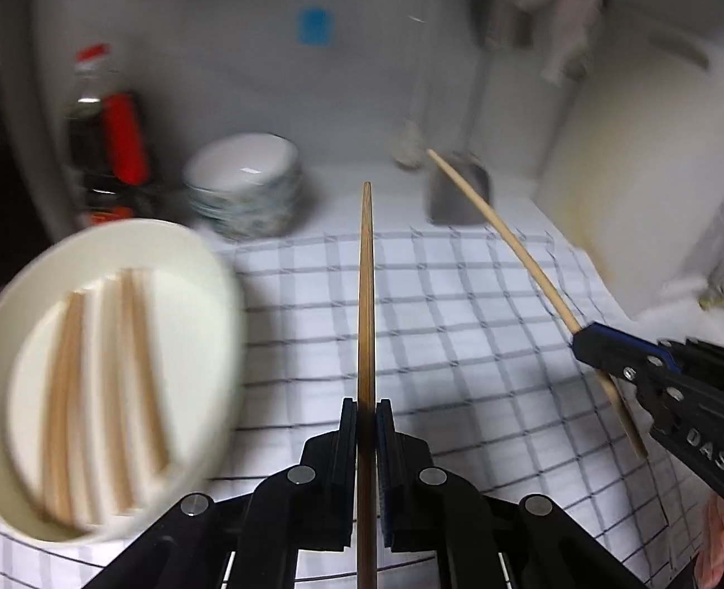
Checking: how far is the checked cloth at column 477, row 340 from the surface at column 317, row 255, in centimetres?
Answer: It comes to 18.0 cm.
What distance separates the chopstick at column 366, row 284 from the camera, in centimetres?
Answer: Somewhere near 15.7 cm.
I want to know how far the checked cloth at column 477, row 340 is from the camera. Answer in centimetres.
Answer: The camera is 31.3 cm from the checked cloth at column 477, row 340.
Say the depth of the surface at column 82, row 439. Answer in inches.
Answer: I'd estimate 7.1 in.
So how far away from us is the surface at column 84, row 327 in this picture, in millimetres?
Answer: Estimated at 247 mm.
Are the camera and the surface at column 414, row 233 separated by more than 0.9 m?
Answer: no
